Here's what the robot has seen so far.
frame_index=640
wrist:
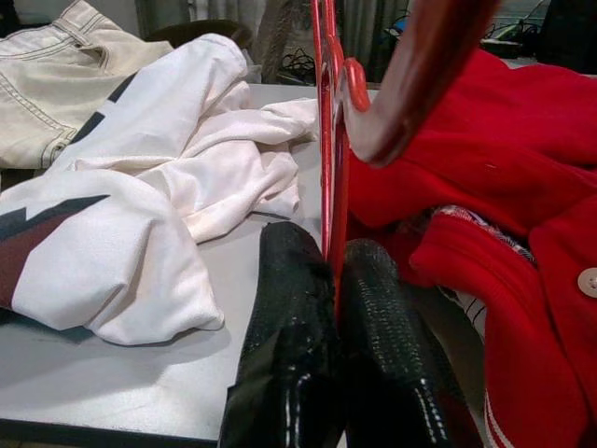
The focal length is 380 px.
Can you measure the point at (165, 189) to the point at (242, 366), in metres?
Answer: Somewhere around 0.243 m.
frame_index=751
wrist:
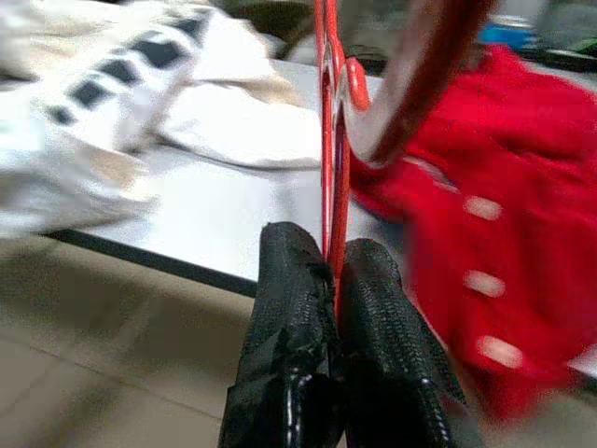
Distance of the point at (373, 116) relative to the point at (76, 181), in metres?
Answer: It comes to 0.234 m.
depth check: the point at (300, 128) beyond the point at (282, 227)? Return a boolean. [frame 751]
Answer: true
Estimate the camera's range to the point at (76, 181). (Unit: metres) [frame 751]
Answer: Somewhere near 0.237 m.
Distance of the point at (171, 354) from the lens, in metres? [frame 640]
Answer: It's roughly 0.188 m from the lens.
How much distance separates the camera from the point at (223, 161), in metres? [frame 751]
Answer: Roughly 0.378 m from the viewpoint.
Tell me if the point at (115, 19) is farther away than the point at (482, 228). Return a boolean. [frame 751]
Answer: true
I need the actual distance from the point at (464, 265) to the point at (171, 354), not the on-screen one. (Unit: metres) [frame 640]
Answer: Best guess: 0.145 m.
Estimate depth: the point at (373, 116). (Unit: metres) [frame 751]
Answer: Depth: 0.059 m.
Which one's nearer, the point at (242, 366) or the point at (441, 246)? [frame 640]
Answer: That would be the point at (242, 366).
